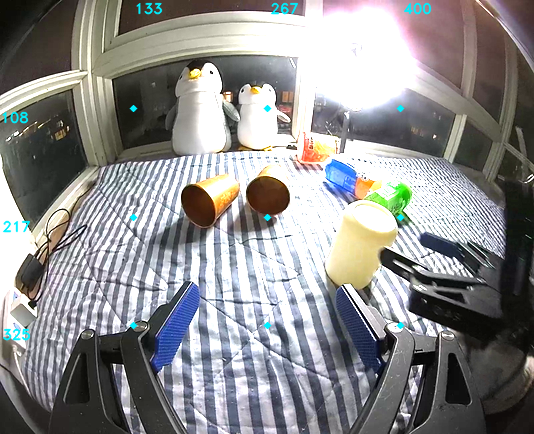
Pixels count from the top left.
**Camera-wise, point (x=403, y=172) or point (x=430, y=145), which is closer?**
point (x=403, y=172)

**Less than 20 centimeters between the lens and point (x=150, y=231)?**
no

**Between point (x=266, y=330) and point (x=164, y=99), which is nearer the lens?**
point (x=266, y=330)

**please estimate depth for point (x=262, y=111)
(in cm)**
50.5

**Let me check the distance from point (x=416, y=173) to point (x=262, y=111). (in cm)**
54.3

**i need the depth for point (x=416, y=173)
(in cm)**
54.7

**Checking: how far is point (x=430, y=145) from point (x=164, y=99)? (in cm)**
118.1

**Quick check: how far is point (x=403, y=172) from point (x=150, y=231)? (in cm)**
70.2

